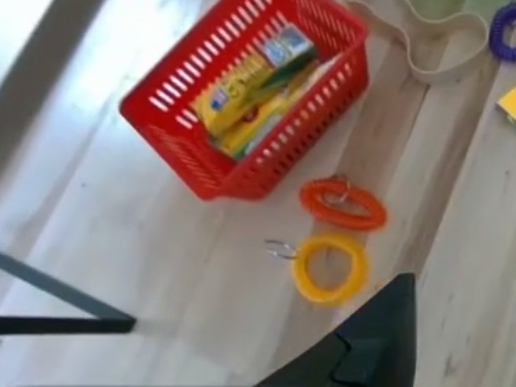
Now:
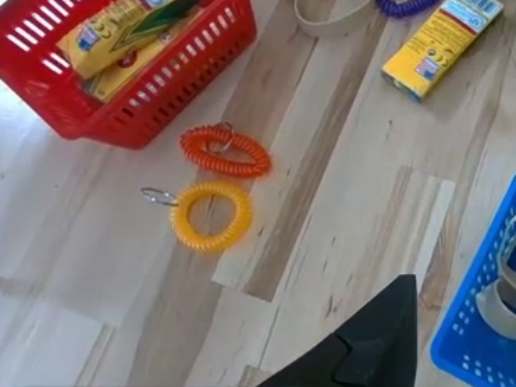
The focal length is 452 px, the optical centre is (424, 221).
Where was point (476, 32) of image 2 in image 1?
out of view
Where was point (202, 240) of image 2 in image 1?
[320, 293]
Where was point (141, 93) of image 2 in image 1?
[265, 151]
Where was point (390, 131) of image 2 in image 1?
[506, 182]
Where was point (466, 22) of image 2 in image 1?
out of view
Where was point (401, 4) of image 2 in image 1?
[515, 48]
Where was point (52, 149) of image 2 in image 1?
[180, 200]
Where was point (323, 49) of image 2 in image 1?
[435, 96]
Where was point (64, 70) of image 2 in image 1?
[194, 125]
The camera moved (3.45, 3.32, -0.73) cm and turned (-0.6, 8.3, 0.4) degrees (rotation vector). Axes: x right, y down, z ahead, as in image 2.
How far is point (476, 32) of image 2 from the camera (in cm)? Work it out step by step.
In image 1: out of view, so can't triangulate
Depth ≈ 31.5 cm
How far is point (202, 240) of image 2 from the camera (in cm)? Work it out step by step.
In image 1: (320, 293)
Lens distortion: small
Corrected for the turn = (320, 293) rotated by (0.6, -8.3, -0.4) degrees = (249, 292)
Parallax in y = 292 − 240 = 52 px
Pixels from centre = 292 − 221 = 71 px
Depth = (focal length × move down − pixels from centre × move ahead) / parallax = (452 × 3.32 − 71 × (-0.73)) / 52 = (1500.64 − (-51.83)) / 52 = 1552.47 / 52 = 29.9 cm
